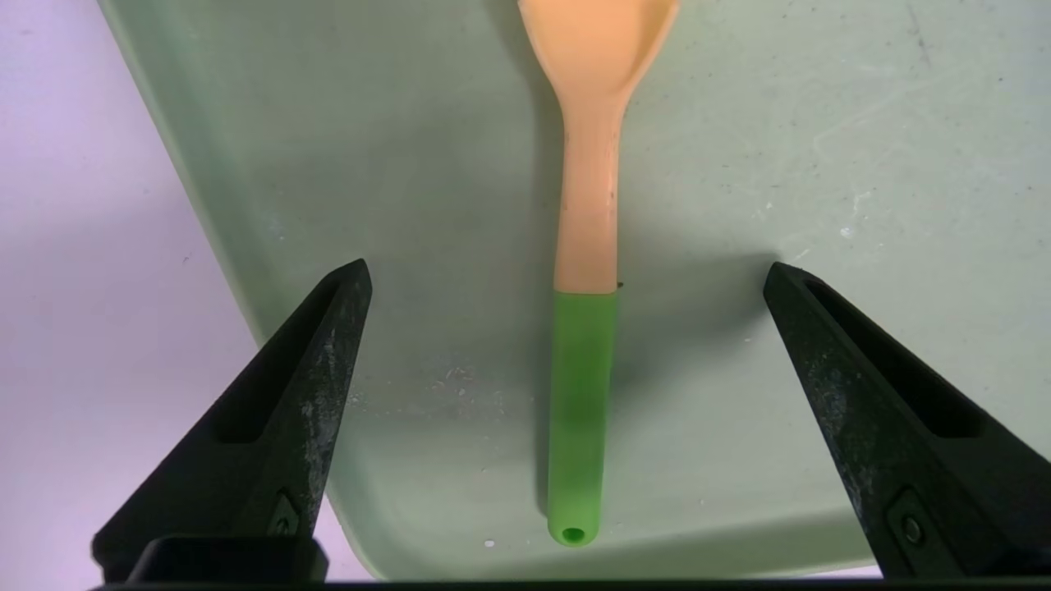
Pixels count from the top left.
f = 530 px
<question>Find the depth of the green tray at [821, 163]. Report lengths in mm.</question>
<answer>117 mm</answer>
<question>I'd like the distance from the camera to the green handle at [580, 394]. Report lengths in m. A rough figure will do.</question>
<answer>0.13 m</answer>
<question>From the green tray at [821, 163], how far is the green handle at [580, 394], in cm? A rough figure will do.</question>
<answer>8 cm</answer>
